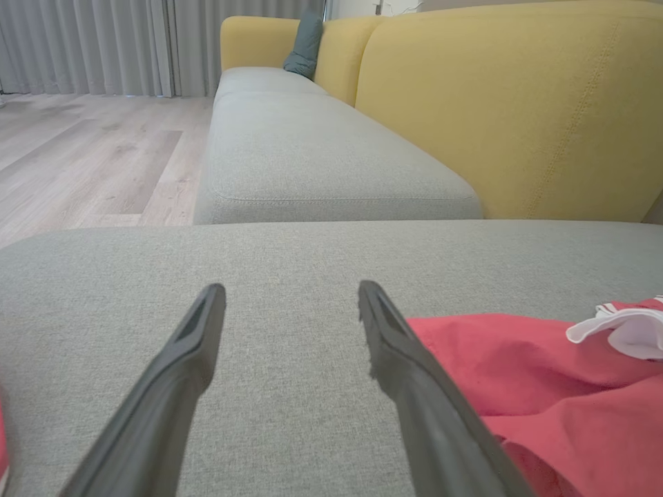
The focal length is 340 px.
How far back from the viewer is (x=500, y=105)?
28.73 inches

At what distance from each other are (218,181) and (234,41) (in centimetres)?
233.8

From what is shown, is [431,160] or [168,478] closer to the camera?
[168,478]

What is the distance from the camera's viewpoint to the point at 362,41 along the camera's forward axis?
59.99 inches

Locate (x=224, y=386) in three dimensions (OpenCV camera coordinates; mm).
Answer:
(-69, 90, 209)

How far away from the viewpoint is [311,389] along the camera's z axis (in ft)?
0.71

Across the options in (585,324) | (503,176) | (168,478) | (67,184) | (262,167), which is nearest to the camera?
(168,478)

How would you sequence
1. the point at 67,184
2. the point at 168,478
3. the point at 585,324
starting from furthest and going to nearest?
the point at 67,184 → the point at 585,324 → the point at 168,478

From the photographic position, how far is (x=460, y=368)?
0.22 meters

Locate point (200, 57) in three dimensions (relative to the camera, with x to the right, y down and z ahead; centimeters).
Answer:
(-126.5, -185.7, 318.5)

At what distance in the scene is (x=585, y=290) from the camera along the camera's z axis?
35.2cm

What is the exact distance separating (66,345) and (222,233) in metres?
0.21

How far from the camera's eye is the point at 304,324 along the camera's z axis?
26.4 centimetres

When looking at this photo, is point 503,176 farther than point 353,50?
No

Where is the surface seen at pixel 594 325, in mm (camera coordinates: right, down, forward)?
(160, 47, 219)

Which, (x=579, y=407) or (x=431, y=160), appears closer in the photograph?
(x=579, y=407)

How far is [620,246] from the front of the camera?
0.47 meters

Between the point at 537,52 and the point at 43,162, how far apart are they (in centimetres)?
194.9

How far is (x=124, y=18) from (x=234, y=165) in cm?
334.2

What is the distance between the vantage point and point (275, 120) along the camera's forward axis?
0.94 metres

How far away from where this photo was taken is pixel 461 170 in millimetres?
840

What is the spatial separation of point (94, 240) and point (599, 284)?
0.54 m

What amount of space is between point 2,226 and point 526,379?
1.44m
